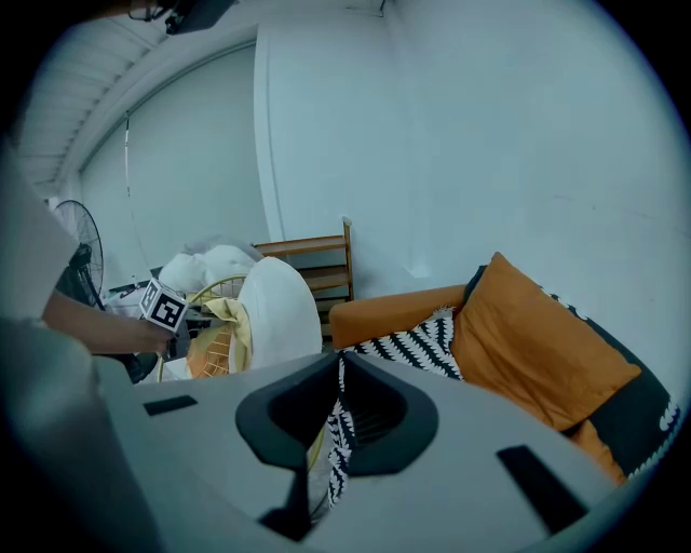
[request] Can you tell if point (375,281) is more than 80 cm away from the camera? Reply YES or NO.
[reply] YES.
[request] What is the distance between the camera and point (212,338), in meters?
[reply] 0.306 m.
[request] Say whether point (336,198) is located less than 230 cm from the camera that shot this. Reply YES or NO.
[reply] YES.
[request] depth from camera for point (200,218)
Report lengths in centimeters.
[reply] 111.6 cm.
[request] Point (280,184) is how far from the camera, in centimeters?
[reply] 100.1 cm.
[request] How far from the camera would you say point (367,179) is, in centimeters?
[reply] 102.8 cm.
